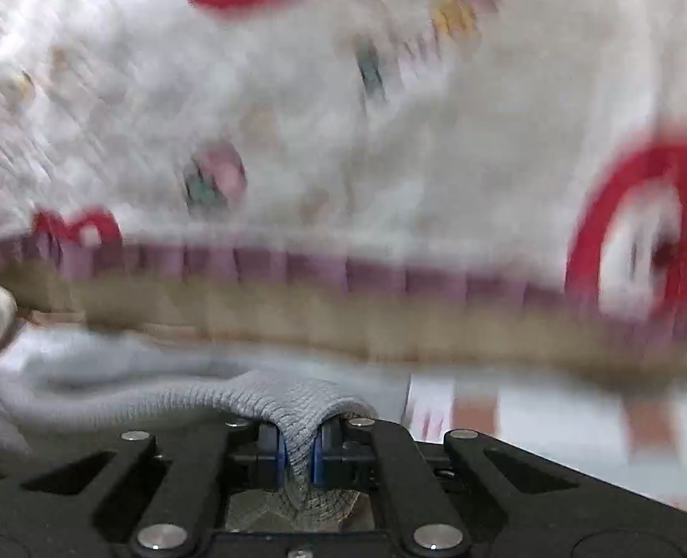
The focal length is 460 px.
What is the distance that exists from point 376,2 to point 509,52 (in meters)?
0.115

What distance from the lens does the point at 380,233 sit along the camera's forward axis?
0.424 m

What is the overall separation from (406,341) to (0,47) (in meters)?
0.615

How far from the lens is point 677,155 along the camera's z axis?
12.03 inches

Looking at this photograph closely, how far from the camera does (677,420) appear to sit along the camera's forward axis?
0.373 metres

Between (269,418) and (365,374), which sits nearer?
(269,418)

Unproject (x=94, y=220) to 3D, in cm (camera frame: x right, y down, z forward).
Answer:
(-27.9, -6.8, 47.3)

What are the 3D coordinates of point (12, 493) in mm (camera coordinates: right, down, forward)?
(-51, 34, 54)

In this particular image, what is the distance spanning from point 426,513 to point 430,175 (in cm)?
35.6

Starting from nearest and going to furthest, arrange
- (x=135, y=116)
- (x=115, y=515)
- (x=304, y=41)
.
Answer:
(x=115, y=515) → (x=304, y=41) → (x=135, y=116)

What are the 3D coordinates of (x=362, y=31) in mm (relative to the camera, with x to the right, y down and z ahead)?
(19, -204, 348)

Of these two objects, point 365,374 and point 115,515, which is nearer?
point 115,515

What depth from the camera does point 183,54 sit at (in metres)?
0.385

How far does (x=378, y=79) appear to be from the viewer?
36.2 cm

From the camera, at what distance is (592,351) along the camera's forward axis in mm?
432

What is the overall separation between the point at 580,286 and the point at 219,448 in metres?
0.375

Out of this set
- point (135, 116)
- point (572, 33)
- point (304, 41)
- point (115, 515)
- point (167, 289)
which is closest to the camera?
point (115, 515)

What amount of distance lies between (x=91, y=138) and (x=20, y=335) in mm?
313

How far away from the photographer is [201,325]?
0.535 metres

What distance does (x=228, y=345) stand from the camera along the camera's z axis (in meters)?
0.522

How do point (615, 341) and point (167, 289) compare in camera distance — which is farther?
point (167, 289)

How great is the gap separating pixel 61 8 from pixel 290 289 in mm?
420

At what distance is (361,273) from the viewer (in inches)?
17.56
